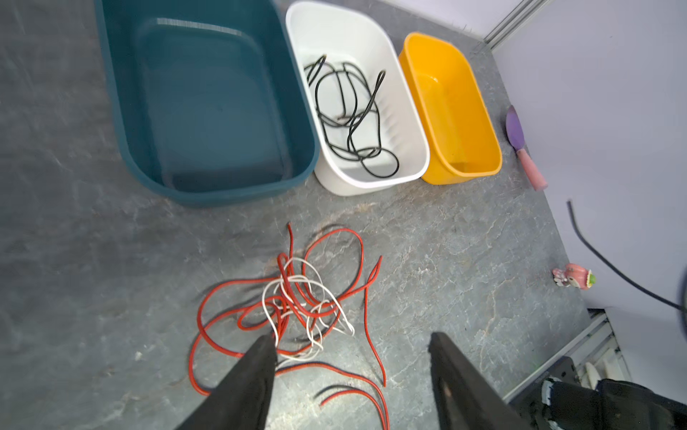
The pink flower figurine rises 5.5 centimeters from the table.
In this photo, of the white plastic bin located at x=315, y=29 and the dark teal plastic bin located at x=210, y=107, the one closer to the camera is the dark teal plastic bin.
